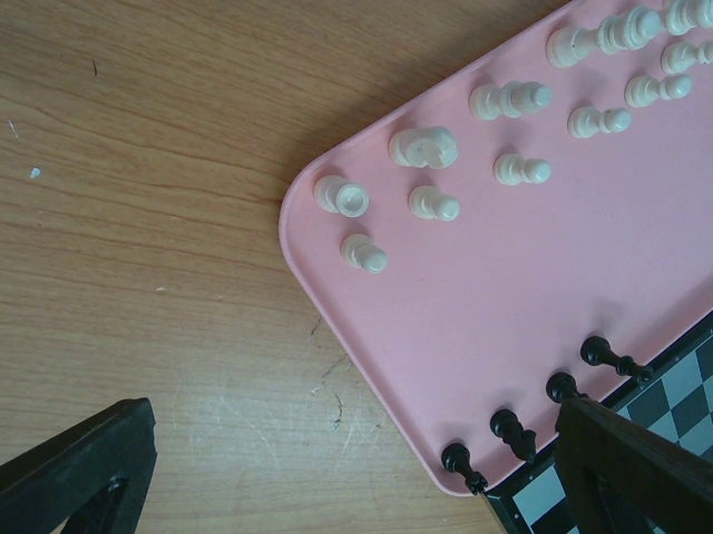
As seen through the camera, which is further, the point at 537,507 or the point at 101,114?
the point at 537,507

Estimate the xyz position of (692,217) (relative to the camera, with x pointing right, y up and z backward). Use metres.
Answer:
(0.217, 0.033, -0.275)

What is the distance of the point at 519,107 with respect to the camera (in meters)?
0.178

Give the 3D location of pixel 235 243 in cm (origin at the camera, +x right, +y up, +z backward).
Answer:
(-5.1, 1.1, -18.9)

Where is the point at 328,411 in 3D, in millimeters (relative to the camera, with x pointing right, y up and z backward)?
(-13, -74, -226)

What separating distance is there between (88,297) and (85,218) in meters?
0.032

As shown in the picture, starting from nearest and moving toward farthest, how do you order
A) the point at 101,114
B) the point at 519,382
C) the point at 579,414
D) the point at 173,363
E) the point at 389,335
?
the point at 579,414 → the point at 101,114 → the point at 173,363 → the point at 389,335 → the point at 519,382

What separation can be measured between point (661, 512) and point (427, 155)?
0.456 feet

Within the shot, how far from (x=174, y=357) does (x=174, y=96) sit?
110 millimetres

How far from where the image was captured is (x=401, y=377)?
233 mm

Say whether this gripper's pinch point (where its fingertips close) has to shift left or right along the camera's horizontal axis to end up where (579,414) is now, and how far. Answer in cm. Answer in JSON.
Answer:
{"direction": "right", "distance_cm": 4.5}

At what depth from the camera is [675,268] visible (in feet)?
0.925

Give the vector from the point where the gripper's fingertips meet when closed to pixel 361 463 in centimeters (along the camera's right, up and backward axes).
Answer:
(0.4, -7.4, -14.6)

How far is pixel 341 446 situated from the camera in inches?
9.21

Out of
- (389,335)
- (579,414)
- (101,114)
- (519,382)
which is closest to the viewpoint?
(579,414)

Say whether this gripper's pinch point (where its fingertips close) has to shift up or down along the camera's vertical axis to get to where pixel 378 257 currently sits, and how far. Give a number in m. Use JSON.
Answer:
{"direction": "up", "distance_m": 0.040}

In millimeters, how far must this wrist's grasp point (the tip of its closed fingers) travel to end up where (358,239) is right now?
115

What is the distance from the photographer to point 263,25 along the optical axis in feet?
0.563

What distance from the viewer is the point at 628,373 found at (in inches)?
9.76

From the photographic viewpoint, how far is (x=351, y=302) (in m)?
0.212

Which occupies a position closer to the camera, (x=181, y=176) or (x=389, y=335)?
(x=181, y=176)

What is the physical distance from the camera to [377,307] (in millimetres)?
217

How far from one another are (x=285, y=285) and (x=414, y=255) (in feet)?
0.215

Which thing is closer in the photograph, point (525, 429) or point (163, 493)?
point (163, 493)

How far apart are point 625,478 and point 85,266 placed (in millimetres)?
185

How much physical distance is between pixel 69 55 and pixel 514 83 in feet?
0.560

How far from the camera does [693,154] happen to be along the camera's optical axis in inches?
10.32
